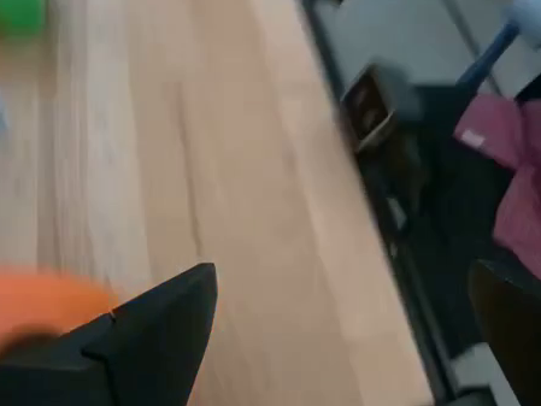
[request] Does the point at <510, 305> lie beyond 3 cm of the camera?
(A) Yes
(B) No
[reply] A
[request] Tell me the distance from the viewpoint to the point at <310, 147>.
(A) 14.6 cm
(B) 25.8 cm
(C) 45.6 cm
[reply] B
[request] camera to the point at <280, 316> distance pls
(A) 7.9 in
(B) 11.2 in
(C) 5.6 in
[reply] A
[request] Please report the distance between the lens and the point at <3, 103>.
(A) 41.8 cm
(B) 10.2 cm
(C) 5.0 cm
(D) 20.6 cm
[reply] D
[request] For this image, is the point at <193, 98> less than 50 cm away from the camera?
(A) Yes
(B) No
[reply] A
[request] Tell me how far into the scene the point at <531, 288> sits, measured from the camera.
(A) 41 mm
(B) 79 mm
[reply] B
